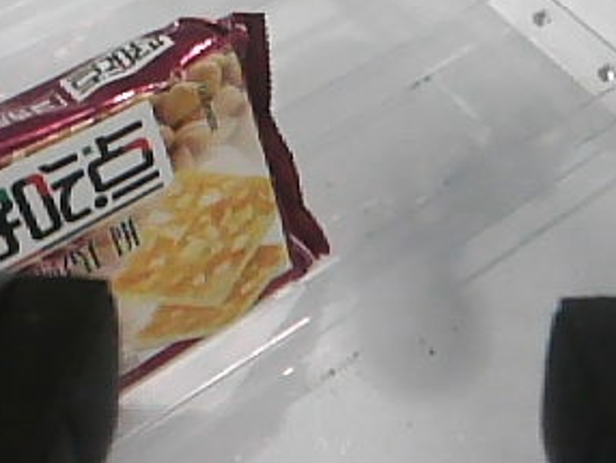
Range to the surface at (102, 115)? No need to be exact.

That's 34 centimetres.

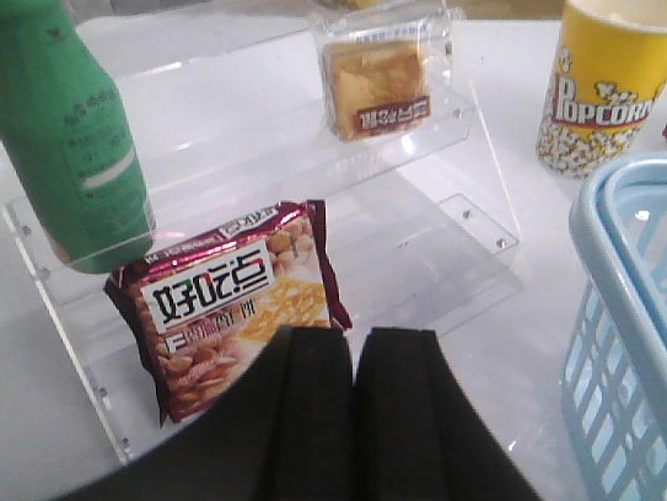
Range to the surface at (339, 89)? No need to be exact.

That's 44 centimetres.

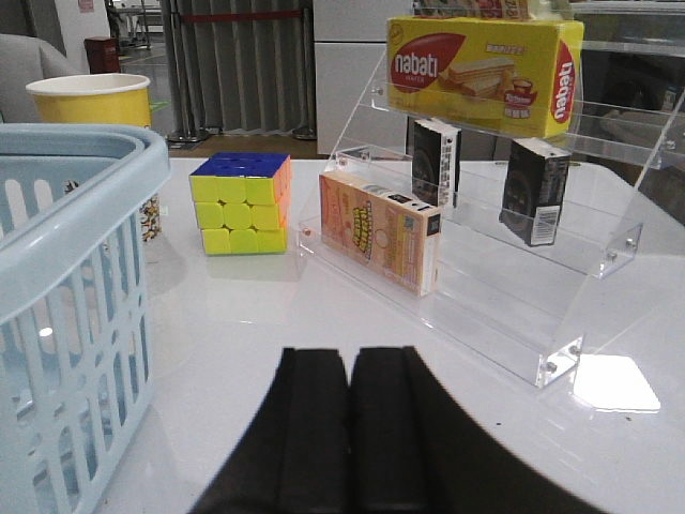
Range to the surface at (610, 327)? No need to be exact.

That's 45 centimetres.

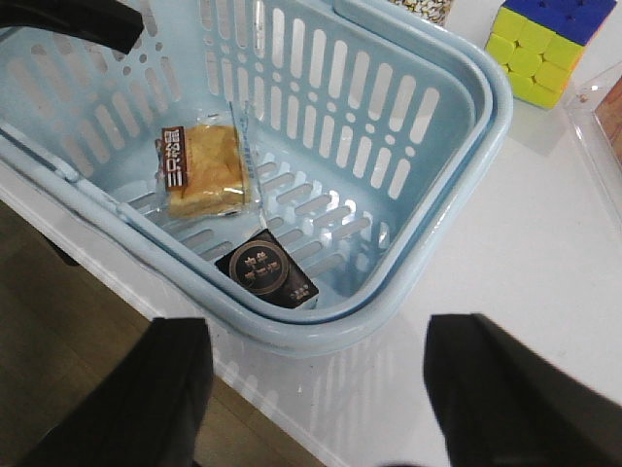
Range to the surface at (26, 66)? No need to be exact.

That's 33 centimetres.

